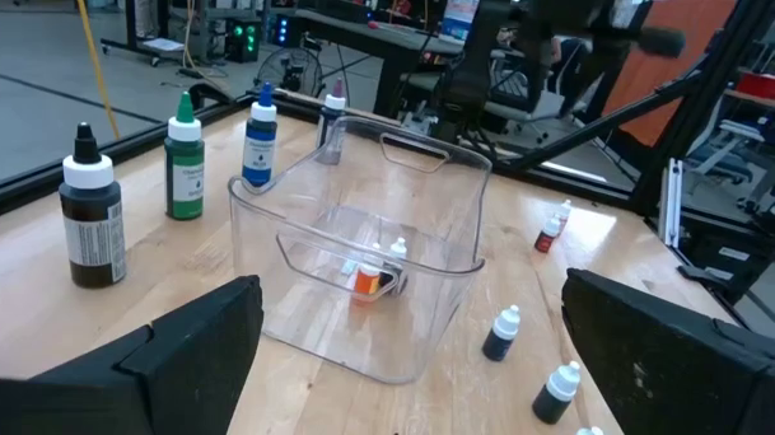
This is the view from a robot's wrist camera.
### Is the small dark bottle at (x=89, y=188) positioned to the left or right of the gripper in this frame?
Left, as far as I can tell.

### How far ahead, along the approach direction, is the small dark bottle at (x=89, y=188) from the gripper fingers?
The small dark bottle at (x=89, y=188): 15.2 cm.

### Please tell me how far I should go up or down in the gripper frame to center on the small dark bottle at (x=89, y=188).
The gripper should go 2.1 cm down.

